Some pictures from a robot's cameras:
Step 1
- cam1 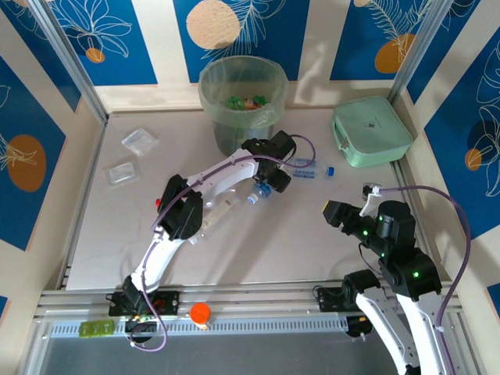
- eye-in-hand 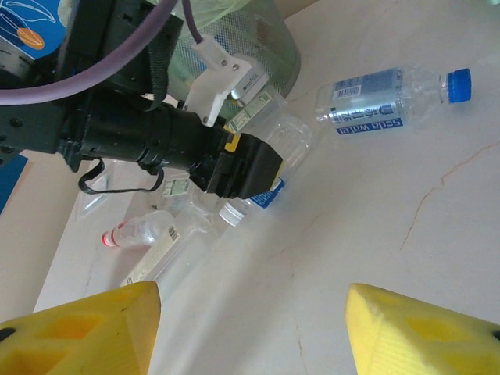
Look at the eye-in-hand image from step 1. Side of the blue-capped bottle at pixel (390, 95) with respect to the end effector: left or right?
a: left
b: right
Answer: b
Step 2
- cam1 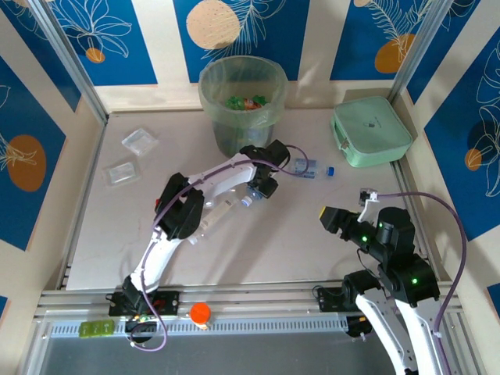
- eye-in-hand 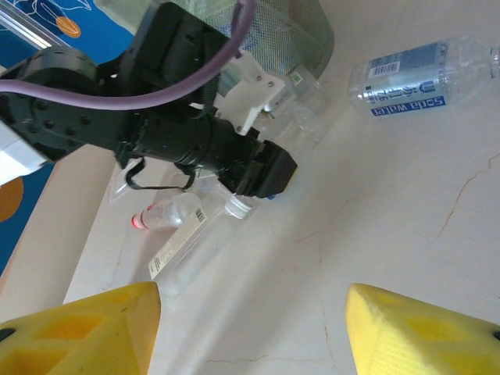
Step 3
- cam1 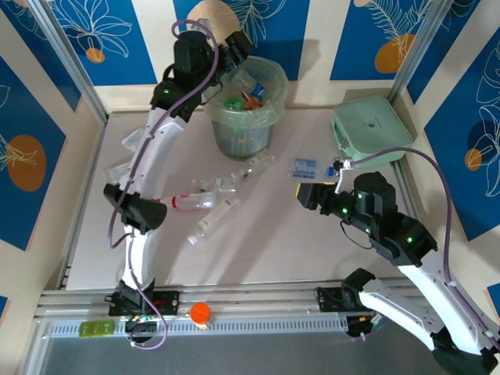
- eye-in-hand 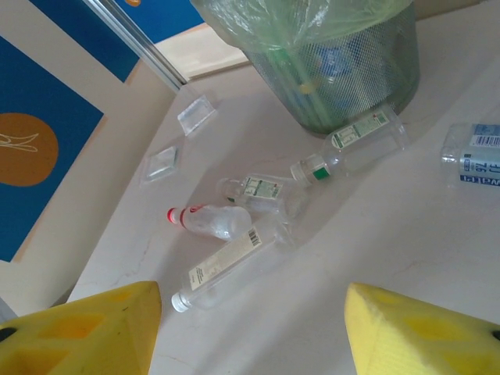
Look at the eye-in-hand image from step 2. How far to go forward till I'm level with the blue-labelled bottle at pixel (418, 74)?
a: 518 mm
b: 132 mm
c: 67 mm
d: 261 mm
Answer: d
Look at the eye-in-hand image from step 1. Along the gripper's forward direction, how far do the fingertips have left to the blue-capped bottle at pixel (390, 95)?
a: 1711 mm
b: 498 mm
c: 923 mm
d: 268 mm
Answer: d
